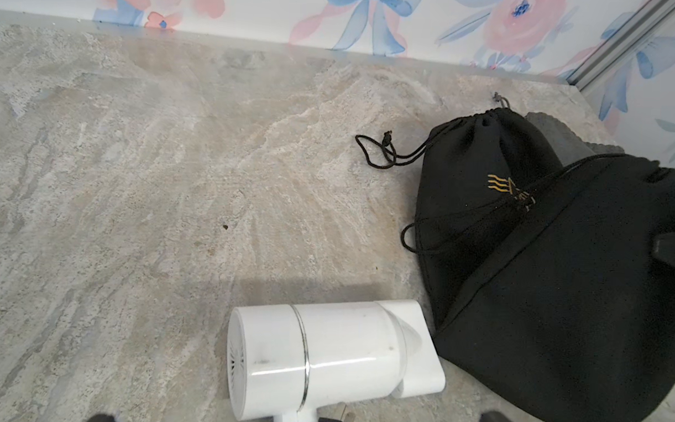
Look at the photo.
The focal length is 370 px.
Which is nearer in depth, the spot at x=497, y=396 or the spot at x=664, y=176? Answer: The spot at x=664, y=176
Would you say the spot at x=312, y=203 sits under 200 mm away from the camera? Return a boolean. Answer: False
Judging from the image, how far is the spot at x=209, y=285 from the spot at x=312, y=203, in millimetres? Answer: 127 mm
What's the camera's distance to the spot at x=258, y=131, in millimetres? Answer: 387 mm
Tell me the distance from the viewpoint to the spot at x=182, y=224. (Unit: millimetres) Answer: 304 mm
